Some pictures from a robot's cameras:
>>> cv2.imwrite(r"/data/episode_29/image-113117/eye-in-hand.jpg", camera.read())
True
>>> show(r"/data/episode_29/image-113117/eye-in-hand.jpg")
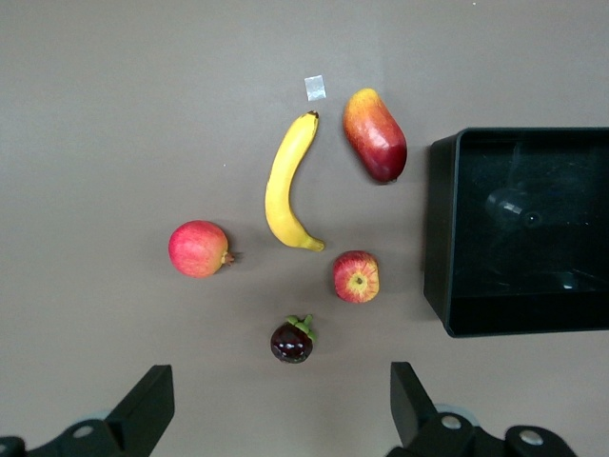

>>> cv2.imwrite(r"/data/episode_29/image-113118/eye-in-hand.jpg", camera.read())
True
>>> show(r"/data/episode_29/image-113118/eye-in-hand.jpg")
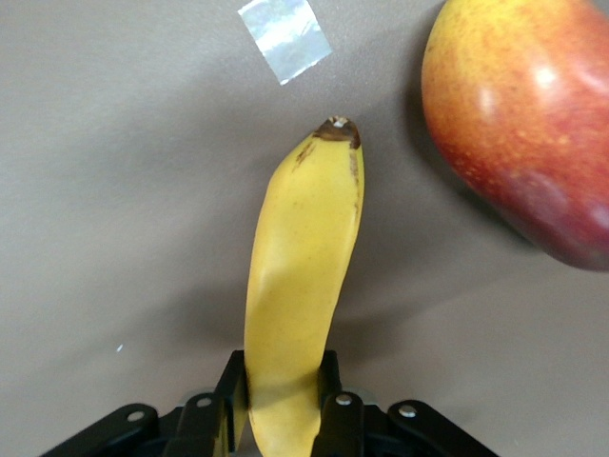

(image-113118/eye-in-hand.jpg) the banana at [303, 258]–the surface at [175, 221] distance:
2.7 inches.
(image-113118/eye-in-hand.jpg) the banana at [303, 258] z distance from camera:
4.8 inches.
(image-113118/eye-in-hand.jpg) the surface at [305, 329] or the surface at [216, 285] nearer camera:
The surface at [305, 329].
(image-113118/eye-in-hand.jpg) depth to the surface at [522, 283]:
7.2 inches.
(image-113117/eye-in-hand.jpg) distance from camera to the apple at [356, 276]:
19.1 inches.
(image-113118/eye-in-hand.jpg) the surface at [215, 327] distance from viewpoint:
7.0 inches.
